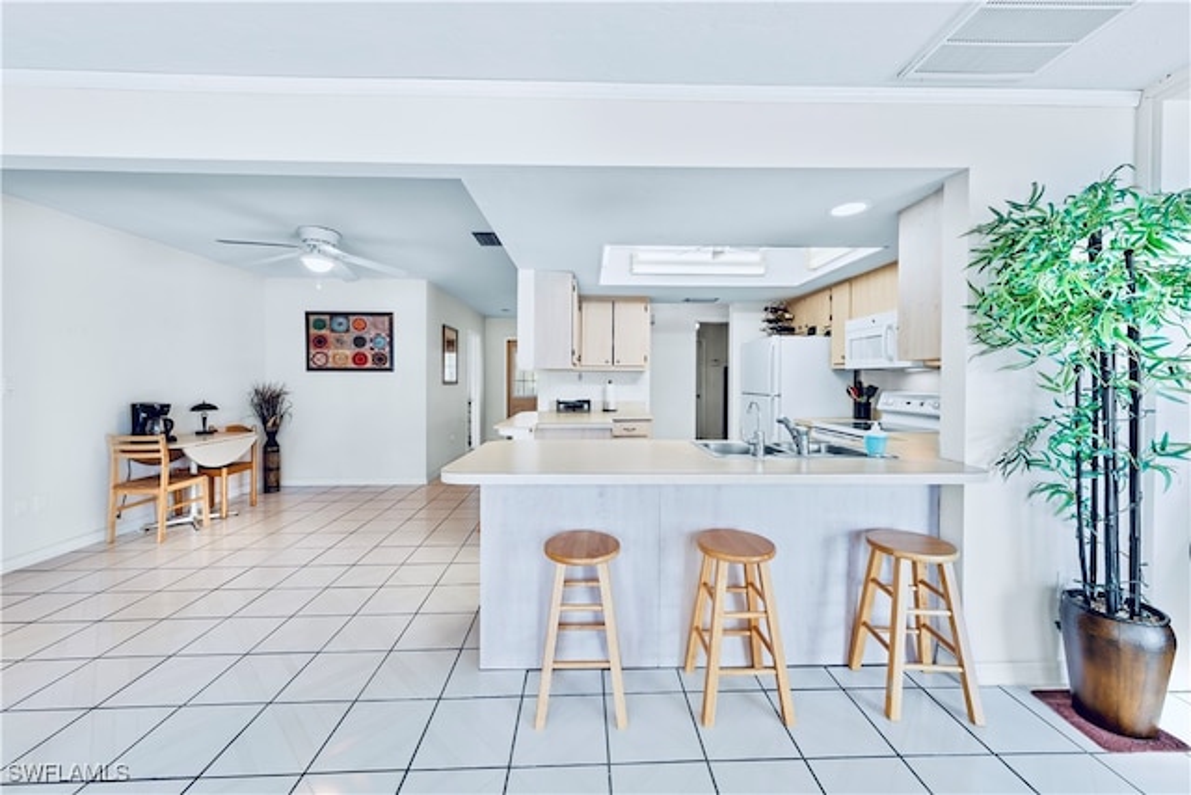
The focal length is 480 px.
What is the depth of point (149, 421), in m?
3.623
